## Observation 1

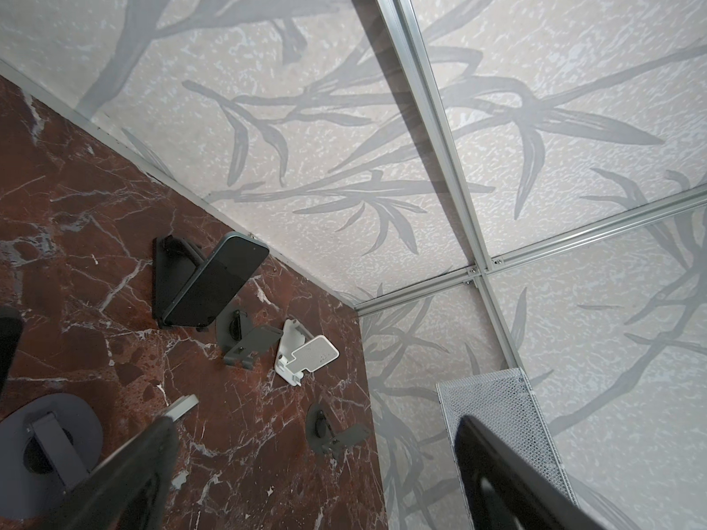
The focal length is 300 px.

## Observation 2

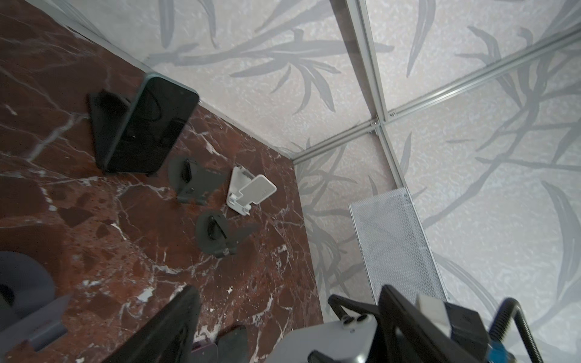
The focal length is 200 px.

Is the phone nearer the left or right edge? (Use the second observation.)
Left.
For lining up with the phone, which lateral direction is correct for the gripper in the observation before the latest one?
Left.
